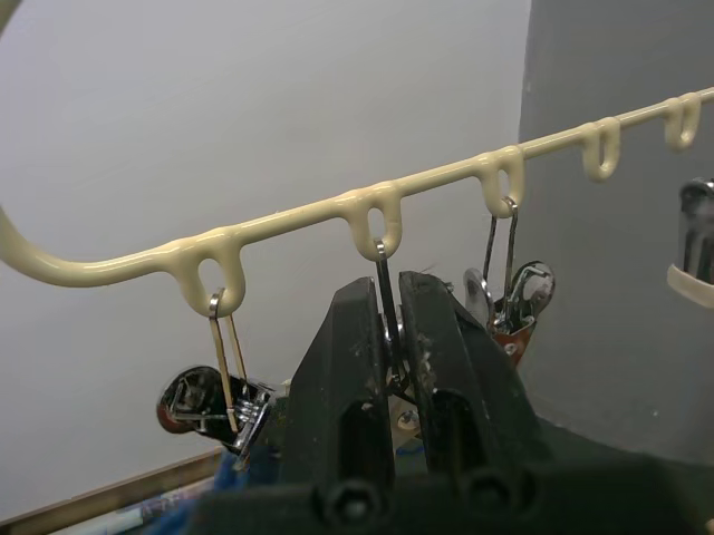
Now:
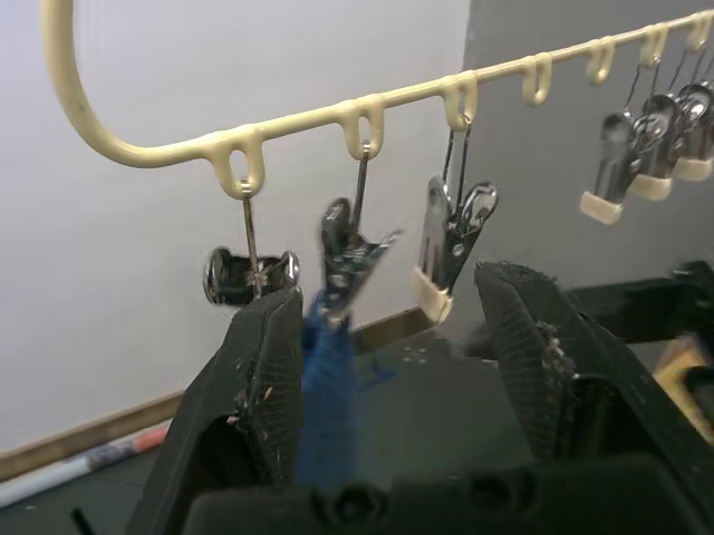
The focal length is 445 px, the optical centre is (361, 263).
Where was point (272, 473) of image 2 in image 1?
on the gripper
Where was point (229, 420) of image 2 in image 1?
on the gripper
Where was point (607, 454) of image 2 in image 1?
on the gripper
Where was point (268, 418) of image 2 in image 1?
on the gripper
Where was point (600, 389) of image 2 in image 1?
on the gripper
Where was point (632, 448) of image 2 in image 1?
on the gripper
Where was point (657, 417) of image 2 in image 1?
on the gripper
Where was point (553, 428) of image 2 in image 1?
on the gripper
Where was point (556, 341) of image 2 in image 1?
on the gripper
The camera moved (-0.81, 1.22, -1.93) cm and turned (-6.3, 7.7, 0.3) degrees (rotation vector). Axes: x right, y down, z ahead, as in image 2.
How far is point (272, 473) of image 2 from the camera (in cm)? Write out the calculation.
Match in image 1: it moves with the camera, so can't triangulate
Depth ≈ 7.0 cm
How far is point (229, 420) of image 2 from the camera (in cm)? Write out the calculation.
Match in image 1: it moves with the camera, so can't triangulate
Depth ≈ 6.4 cm
